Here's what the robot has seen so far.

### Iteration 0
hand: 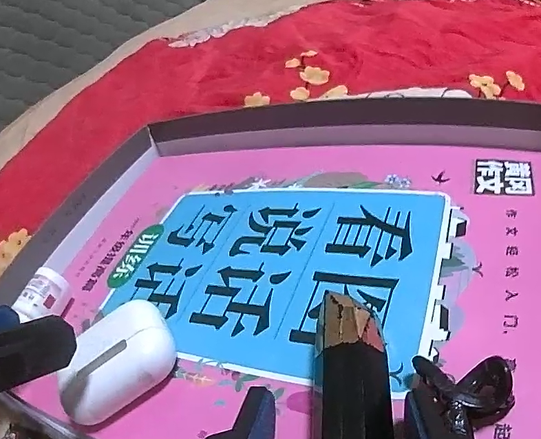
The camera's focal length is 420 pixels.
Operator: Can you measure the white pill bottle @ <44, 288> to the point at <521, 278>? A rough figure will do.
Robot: 24 centimeters
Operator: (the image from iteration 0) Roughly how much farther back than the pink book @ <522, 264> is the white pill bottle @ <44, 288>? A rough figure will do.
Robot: 6 centimeters
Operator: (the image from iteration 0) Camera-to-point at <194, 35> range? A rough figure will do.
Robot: 64 centimeters

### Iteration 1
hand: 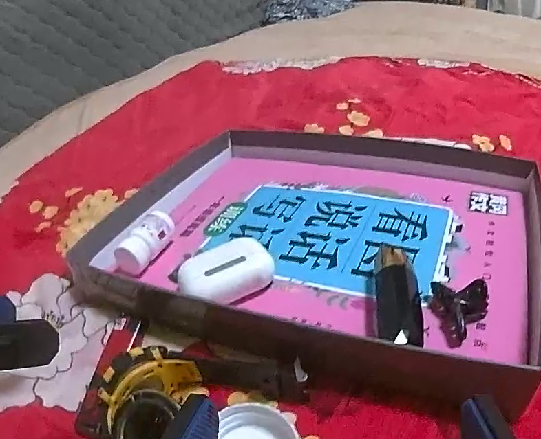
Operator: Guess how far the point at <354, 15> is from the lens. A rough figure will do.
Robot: 125 centimeters
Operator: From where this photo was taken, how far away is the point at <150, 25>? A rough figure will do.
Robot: 99 centimeters

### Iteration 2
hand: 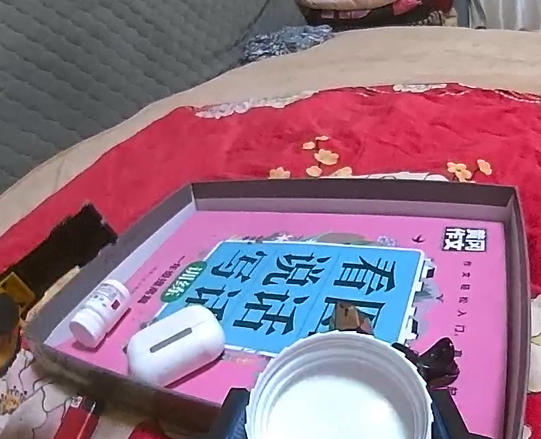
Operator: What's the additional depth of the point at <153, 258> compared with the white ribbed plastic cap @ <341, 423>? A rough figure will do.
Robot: 26 centimeters
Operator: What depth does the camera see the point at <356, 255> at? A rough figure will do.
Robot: 30 centimeters
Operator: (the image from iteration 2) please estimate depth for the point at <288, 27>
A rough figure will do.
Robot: 163 centimeters
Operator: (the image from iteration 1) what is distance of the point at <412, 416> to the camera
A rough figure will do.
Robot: 17 centimeters
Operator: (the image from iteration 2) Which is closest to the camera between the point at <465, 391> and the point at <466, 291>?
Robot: The point at <465, 391>
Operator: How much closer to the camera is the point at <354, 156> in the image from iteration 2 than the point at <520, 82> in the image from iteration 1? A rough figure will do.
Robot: 13 centimeters
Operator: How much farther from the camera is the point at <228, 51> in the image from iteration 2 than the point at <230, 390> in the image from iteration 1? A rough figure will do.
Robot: 115 centimeters
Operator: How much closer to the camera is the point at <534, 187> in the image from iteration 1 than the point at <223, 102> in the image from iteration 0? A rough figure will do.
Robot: 6 centimeters
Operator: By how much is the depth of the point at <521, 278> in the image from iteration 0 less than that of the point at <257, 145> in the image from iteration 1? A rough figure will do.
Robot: 28 centimeters
